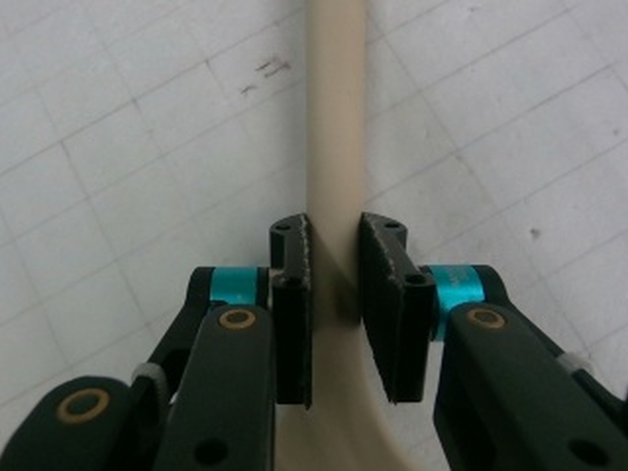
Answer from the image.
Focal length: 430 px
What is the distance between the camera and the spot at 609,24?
Approx. 119mm

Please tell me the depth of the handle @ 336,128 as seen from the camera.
Approx. 100mm

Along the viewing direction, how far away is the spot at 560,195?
Approx. 113mm

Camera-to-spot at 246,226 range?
Approx. 113mm

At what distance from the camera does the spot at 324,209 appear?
Approx. 96mm

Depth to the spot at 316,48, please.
Approx. 102mm

